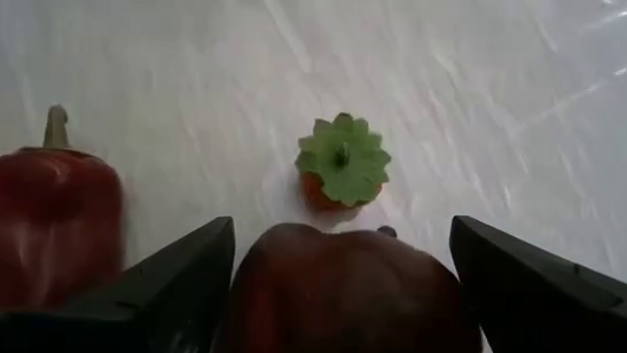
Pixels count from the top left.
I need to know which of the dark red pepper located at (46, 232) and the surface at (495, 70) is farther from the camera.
surface at (495, 70)
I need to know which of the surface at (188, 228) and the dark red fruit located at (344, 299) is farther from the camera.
surface at (188, 228)
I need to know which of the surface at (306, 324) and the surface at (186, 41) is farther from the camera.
surface at (186, 41)
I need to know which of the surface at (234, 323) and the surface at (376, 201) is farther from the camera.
surface at (376, 201)
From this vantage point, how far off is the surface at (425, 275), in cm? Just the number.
8.8
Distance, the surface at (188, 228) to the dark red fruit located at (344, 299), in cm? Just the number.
8.3
